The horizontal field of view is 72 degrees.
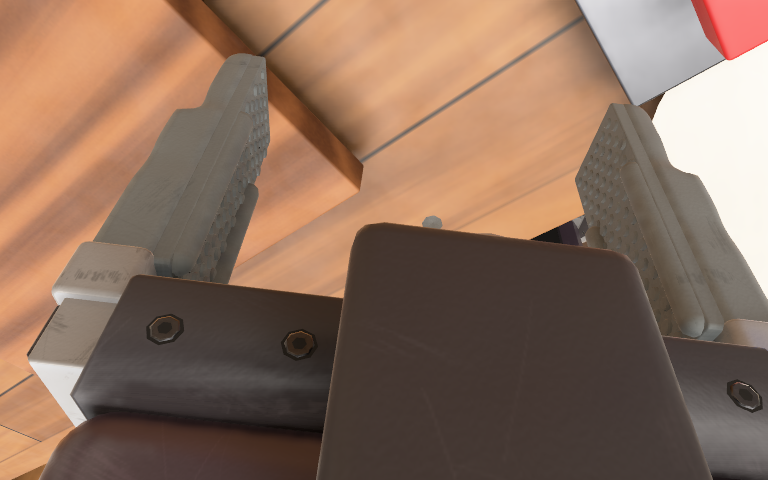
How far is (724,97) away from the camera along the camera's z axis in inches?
10.93

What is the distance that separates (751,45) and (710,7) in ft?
0.09

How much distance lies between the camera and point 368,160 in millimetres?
351

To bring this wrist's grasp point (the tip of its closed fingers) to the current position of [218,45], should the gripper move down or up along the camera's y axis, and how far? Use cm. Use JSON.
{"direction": "up", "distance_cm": 6.5}

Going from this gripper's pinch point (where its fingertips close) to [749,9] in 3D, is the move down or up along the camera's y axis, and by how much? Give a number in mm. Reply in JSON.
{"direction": "up", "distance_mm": 53}

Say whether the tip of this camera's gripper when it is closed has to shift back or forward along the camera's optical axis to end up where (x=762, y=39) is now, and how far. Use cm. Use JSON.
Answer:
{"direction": "forward", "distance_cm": 5.3}

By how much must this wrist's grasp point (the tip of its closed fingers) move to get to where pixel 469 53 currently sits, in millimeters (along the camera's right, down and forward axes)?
(34, -70, 142)

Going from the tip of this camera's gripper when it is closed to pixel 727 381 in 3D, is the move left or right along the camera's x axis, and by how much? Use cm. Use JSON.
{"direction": "right", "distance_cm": 3.4}

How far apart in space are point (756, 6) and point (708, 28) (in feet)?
0.06

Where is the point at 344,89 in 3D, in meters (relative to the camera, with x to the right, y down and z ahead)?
(-0.024, -0.090, 0.316)

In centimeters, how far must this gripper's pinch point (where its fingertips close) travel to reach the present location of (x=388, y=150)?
19.2

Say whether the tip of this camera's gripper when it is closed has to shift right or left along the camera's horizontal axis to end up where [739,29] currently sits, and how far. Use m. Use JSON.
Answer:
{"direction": "right", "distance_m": 0.125}

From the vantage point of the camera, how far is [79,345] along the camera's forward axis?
0.08m

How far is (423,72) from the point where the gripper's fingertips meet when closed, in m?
0.16

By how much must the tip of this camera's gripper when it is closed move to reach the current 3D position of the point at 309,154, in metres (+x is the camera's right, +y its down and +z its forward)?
(-0.057, -0.015, 0.151)

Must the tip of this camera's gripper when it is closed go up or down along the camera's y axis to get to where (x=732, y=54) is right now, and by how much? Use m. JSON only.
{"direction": "up", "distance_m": 0.040}

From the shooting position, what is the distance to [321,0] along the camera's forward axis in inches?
11.07

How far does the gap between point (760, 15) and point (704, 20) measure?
2.0 cm

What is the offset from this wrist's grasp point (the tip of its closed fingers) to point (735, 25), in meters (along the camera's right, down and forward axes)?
(0.122, -0.049, 0.050)

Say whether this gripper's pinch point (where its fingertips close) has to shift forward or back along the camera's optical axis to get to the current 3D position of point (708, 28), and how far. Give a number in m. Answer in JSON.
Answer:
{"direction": "forward", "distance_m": 0.062}
